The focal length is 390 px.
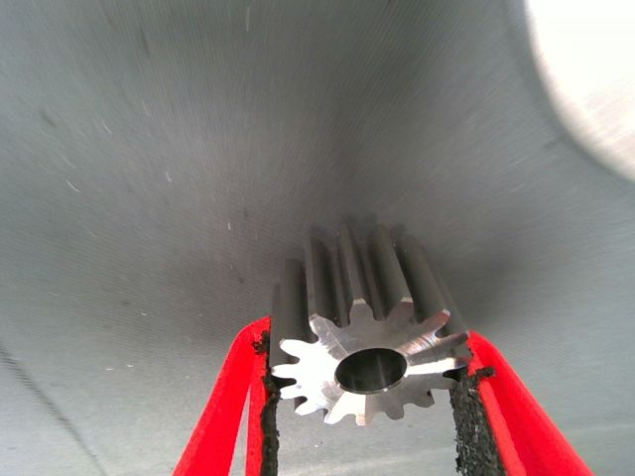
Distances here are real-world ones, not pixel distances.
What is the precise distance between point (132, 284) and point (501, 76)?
101mm

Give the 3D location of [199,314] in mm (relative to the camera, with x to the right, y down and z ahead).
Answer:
(-35, 21, 109)

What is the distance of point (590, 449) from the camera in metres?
0.178

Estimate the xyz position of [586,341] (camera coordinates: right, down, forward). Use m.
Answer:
(0.092, 0.035, 0.133)

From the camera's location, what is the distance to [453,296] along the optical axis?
11.5cm

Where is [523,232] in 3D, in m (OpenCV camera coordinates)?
(0.054, -0.003, 0.103)

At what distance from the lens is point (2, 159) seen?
0.261 ft

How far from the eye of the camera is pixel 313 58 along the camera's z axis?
0.244 feet

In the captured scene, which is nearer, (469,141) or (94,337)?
(469,141)

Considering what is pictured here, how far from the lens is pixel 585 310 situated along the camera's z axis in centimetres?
12.4

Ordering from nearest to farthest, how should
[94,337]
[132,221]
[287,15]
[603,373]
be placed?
[287,15] < [132,221] < [94,337] < [603,373]

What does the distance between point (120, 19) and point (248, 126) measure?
0.029 m

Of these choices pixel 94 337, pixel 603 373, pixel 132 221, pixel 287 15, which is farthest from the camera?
pixel 603 373

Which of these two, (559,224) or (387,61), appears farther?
(559,224)

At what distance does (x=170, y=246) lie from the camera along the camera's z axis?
0.313 ft

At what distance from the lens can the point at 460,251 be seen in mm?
105

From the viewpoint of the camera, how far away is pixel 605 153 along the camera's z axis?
8.9 cm

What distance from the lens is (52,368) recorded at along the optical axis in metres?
0.116

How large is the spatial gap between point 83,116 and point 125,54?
1.6 centimetres

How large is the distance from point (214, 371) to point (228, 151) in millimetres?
75

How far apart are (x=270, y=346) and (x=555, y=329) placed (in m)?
0.101
